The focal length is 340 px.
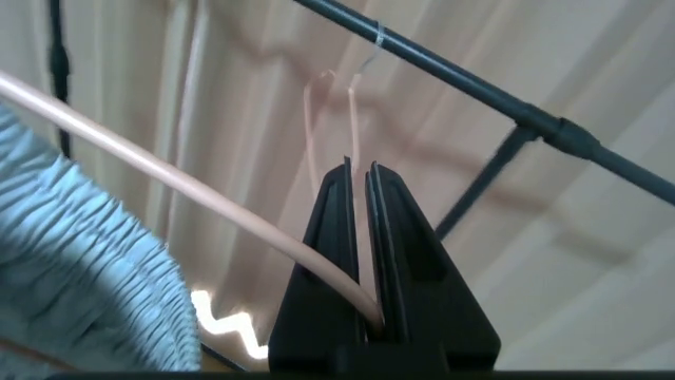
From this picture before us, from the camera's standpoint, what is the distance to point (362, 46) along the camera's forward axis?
557mm

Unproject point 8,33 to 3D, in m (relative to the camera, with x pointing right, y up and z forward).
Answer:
(-0.716, 0.348, 0.729)

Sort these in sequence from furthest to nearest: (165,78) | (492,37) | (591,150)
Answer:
(165,78)
(492,37)
(591,150)

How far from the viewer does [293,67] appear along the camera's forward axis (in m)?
0.606

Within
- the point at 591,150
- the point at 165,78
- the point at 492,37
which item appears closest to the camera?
the point at 591,150

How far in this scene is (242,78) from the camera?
64.1 cm

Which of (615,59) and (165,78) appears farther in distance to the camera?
(165,78)

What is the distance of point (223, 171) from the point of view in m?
0.786

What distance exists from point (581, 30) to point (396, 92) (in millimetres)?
268

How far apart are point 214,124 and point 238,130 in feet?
0.175

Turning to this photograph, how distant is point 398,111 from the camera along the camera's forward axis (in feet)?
1.996

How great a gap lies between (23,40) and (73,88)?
136 millimetres

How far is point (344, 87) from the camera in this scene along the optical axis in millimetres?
604

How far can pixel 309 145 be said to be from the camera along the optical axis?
671 mm

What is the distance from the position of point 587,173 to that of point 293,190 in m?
0.564

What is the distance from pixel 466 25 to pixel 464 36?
0.57 inches

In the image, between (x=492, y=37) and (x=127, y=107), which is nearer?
(x=492, y=37)

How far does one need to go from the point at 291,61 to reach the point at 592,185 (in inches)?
22.41

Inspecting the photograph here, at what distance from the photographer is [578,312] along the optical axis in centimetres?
74.9

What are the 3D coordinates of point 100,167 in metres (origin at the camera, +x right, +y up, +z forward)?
(-0.633, 0.068, 0.899)

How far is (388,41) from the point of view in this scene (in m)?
0.370

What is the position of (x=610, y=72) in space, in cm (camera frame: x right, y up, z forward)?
(37.8, 16.7, 46.8)
